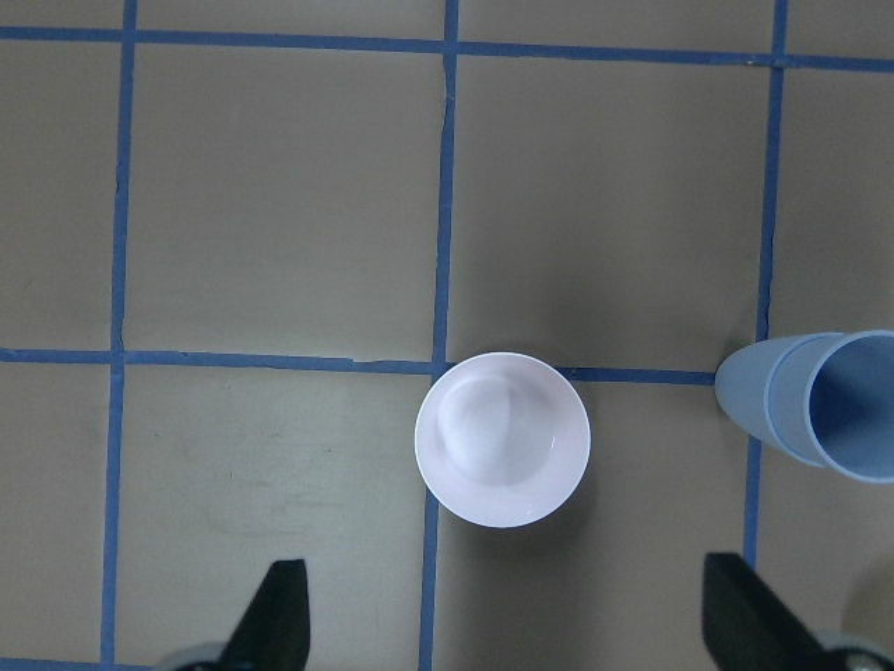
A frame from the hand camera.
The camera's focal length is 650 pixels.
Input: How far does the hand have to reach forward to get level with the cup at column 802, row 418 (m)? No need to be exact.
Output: about 0.19 metres
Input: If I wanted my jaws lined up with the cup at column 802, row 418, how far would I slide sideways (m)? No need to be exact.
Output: right by 0.17 metres
